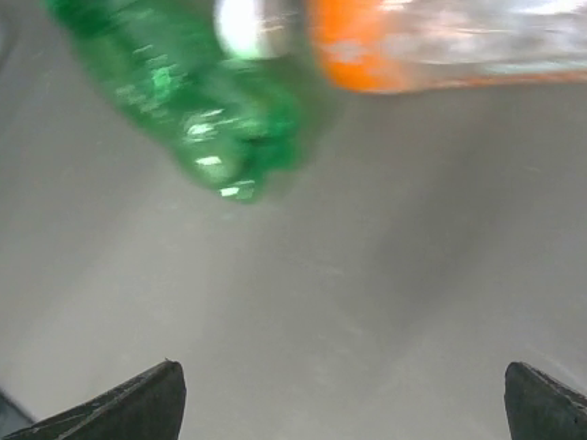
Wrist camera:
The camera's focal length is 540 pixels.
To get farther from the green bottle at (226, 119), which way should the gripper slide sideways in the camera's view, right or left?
Right.

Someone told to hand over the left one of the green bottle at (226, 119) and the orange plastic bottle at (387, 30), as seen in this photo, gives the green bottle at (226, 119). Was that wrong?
No.

